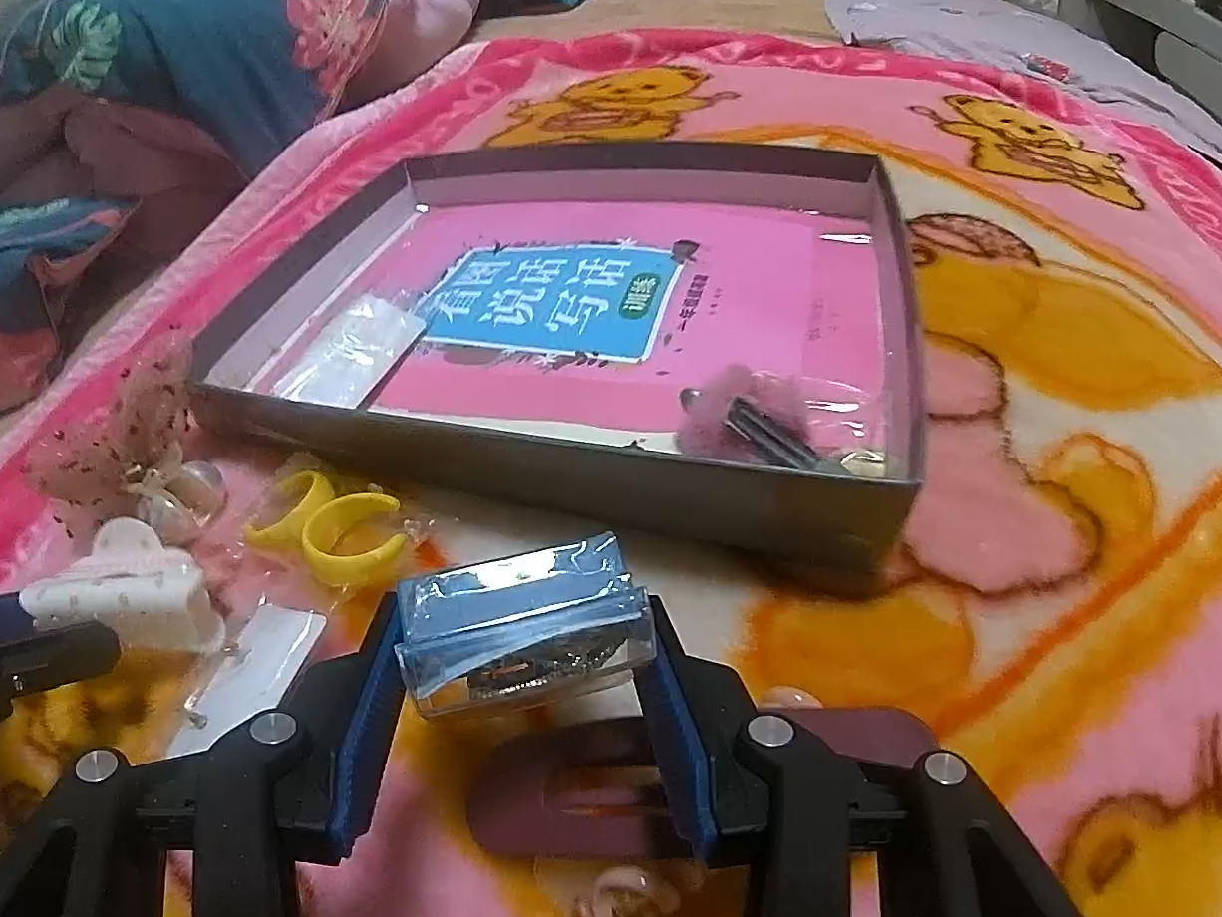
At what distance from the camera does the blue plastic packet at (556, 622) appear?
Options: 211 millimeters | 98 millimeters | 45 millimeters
98 millimeters
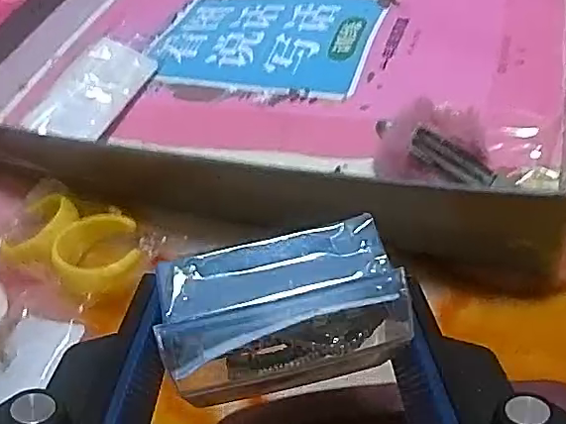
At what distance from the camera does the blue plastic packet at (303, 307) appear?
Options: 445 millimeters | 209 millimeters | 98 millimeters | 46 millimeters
98 millimeters
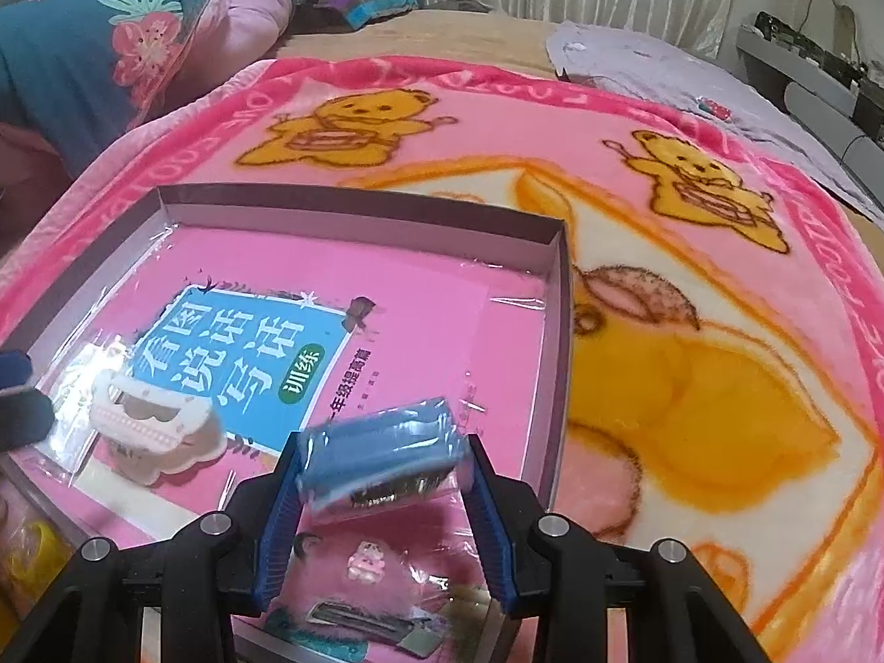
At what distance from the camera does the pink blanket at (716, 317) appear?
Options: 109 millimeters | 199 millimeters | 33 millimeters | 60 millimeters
199 millimeters
